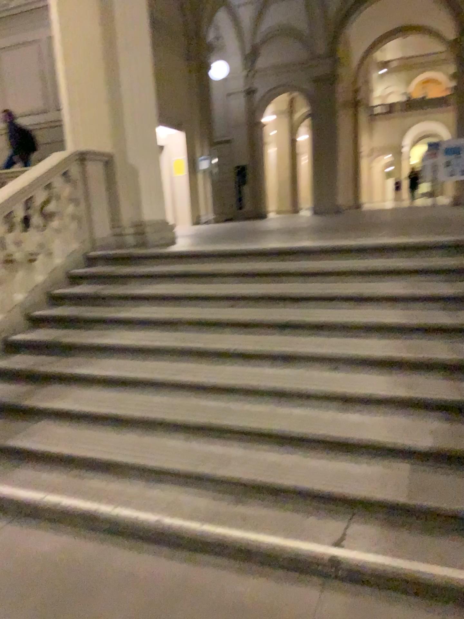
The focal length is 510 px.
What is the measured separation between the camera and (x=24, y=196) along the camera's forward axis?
455 centimetres

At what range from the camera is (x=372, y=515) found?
2.48 meters

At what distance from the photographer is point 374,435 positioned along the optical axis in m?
2.77

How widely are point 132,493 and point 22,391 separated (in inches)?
49.4

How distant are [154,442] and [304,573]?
3.67 feet

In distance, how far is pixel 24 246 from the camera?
4.59 m

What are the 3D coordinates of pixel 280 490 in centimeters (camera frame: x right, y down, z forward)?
(26, 100, 274)

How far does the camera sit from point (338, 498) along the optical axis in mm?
2588

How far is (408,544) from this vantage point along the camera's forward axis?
228 centimetres

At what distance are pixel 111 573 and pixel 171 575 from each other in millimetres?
293

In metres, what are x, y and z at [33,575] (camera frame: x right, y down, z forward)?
(-0.94, 1.30, 2.44)

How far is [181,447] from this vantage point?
117 inches

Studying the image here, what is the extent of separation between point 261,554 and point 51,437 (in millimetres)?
1564

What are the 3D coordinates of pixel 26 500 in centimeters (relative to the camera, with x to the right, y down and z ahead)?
(-117, 113, 294)

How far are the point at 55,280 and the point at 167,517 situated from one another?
2.97 metres

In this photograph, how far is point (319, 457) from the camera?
273 cm

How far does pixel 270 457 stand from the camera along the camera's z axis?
9.13 feet
